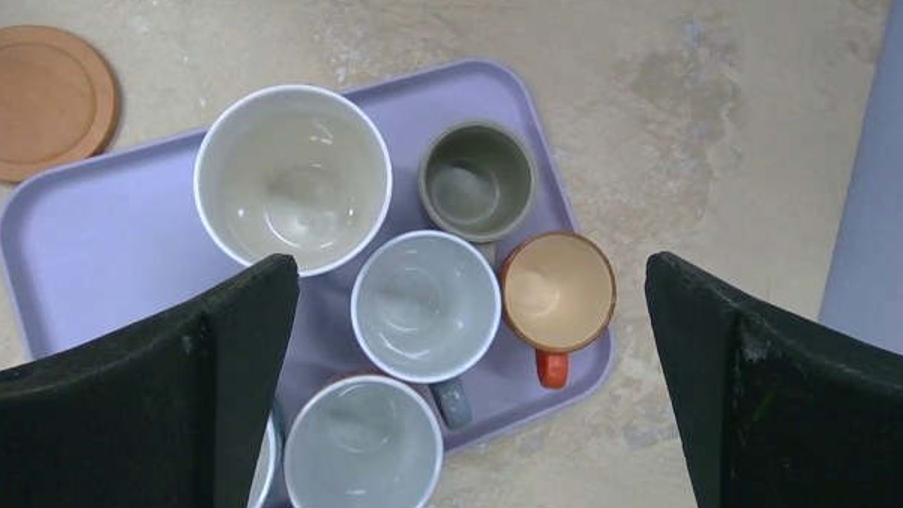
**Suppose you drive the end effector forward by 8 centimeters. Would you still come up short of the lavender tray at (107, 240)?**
yes

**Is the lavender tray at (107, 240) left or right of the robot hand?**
Left, that's it.

